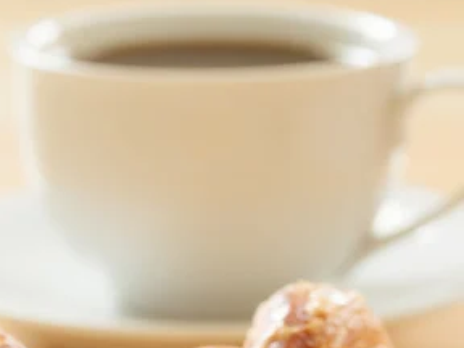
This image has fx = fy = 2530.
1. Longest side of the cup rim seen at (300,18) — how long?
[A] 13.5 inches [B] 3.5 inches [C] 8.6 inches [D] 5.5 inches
[B]
